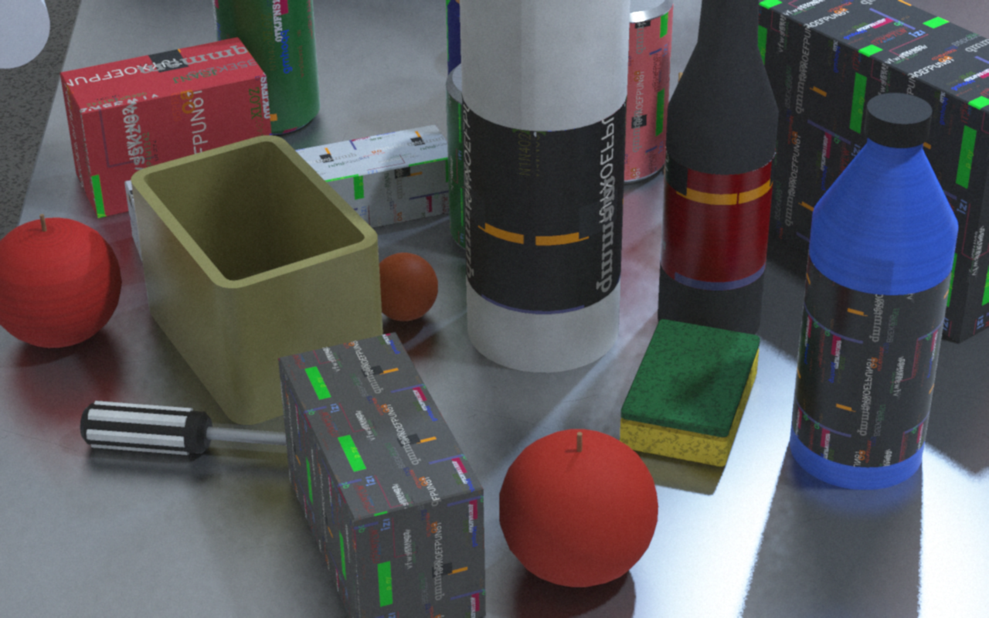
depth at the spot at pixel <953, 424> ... 99.9 cm
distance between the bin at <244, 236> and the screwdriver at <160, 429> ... 17.3 cm
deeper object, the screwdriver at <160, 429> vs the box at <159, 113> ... the box
